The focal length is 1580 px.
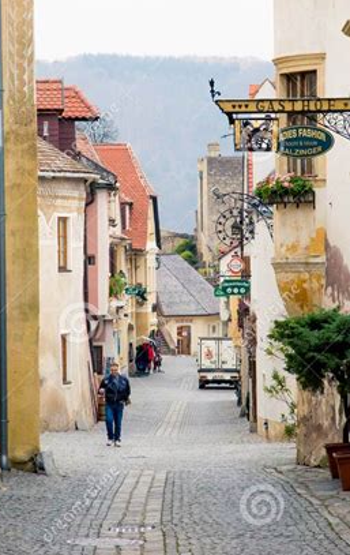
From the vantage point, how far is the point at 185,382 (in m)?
72.7

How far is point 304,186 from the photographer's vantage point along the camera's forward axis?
85.1ft

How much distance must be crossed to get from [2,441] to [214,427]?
21272 millimetres

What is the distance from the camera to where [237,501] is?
18.5m

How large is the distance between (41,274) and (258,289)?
6.55 meters

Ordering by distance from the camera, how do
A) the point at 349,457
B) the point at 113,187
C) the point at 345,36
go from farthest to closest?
the point at 113,187 → the point at 345,36 → the point at 349,457

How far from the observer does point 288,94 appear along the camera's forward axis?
27.3 meters

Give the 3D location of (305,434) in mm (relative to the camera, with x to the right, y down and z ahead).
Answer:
(2182, 2613, 26435)

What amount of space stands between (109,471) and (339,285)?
470 cm

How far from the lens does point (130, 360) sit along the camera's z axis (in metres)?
75.2

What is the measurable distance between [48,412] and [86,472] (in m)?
17.6

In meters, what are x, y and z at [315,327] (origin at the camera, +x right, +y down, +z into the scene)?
(1.77, 0.64, 20.00)

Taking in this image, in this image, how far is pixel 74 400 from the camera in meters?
42.2

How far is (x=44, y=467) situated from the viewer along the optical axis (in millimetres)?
22239

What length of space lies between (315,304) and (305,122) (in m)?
3.13

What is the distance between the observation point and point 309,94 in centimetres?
2692

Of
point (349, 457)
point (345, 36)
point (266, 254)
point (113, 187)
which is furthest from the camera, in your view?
point (113, 187)

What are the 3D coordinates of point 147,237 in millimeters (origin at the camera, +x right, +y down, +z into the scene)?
(-1335, -1936, 77412)

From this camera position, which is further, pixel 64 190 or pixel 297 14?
pixel 64 190

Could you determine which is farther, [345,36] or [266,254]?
[266,254]

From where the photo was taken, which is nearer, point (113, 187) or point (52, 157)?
point (52, 157)

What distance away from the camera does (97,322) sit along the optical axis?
50001 mm

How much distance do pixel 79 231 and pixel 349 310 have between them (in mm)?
20425
